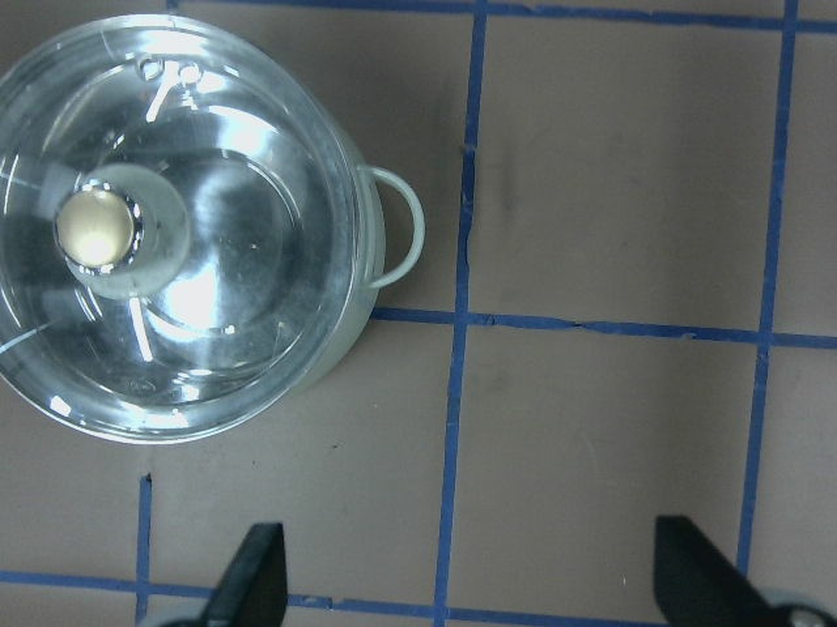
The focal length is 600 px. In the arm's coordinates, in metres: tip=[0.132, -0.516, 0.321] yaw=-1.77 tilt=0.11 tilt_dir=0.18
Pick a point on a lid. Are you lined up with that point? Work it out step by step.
Lid: pixel (178, 221)
Where the gripper would land: (455, 390)
Error right in the image ~ -0.144 m
Error up in the image ~ 0.111 m
Image right, in the arm's axes = (cos(yaw), sin(yaw)) = (cos(-1.77), sin(-1.77)) = (-0.198, -0.980)
Image up, in the arm's axes = (-sin(yaw), cos(yaw)) = (0.980, -0.198)
Move = error right * image right + error up * image up = -0.144 * (-0.198, -0.980) + 0.111 * (0.980, -0.198) = (0.137, 0.119) m
New position = tip + move = (0.132, -0.516) + (0.137, 0.119) = (0.269, -0.397) m
Length of the move = sqrt(0.137**2 + 0.119**2) = 0.181 m
Lined up (within 0.02 m)? 0.181 >= 0.02, so no
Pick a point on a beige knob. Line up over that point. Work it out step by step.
Beige knob: pixel (94, 225)
Where the gripper would land: (455, 390)
Error right in the image ~ -0.172 m
Error up in the image ~ 0.104 m
Image right, in the arm's axes = (cos(yaw), sin(yaw)) = (cos(-1.77), sin(-1.77)) = (-0.198, -0.980)
Image up, in the arm's axes = (-sin(yaw), cos(yaw)) = (0.980, -0.198)
Move = error right * image right + error up * image up = -0.172 * (-0.198, -0.980) + 0.104 * (0.980, -0.198) = (0.136, 0.148) m
New position = tip + move = (0.132, -0.516) + (0.136, 0.148) = (0.268, -0.368) m
Length of the move = sqrt(0.136**2 + 0.148**2) = 0.201 m
Lined up before moving (within 0.02 m)? 0.201 >= 0.02, so no
